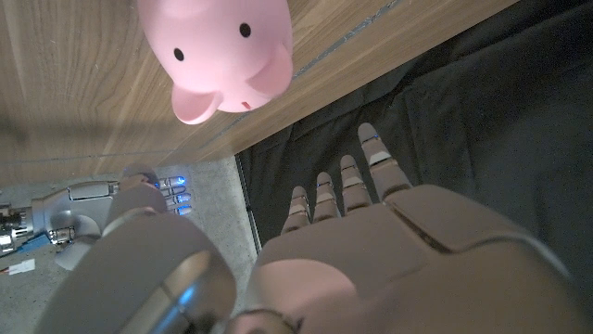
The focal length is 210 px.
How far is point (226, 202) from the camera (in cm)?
101.2
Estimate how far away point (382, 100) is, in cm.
56.0
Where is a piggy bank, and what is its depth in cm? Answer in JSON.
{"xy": [220, 40], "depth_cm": 13.2}
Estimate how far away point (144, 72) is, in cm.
28.0
